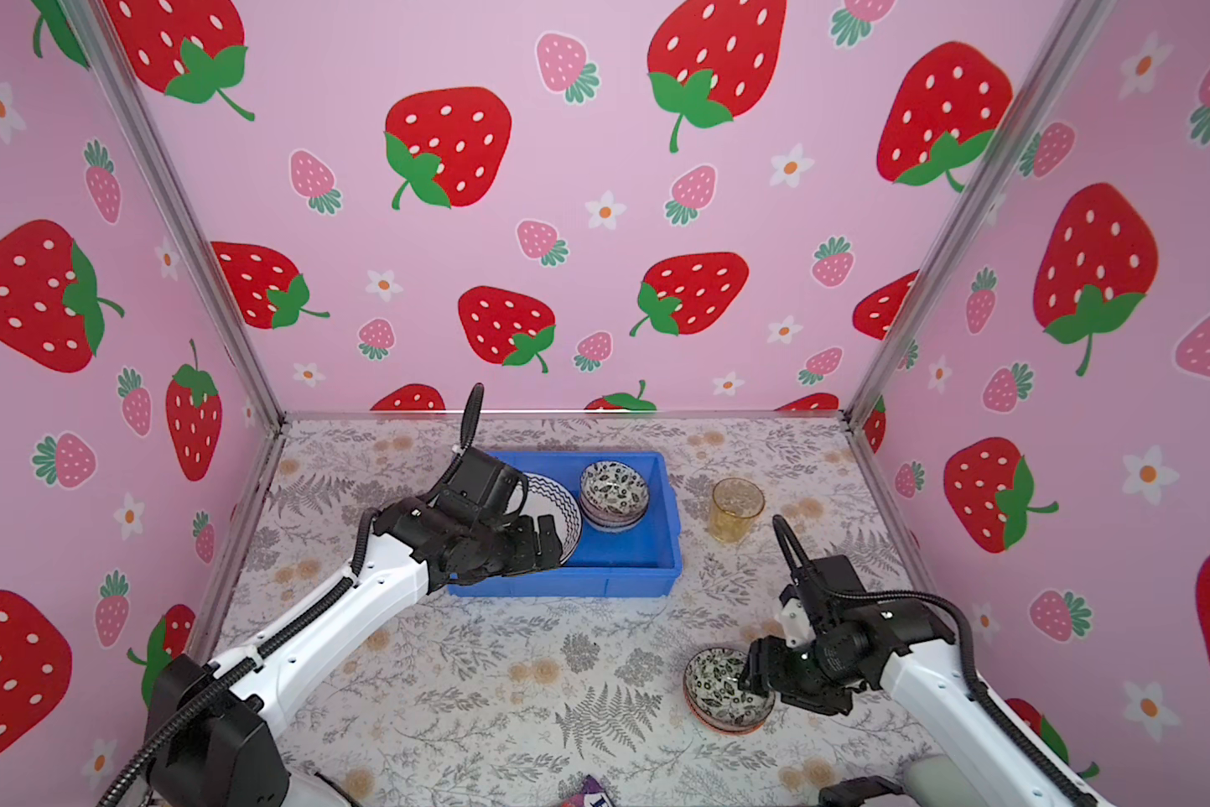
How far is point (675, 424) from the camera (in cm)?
123.2
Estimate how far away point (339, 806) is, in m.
0.63
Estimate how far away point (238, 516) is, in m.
1.14
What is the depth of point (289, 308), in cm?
108.4
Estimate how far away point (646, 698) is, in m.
0.88
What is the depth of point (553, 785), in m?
0.81
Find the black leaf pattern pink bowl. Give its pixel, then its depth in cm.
(615, 496), 105.3 cm
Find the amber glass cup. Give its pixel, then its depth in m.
(733, 500), 1.057 m
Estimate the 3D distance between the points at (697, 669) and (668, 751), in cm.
11.6
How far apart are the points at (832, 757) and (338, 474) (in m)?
0.92
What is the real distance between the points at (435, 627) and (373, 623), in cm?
44.8
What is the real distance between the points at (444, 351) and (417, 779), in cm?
73.1
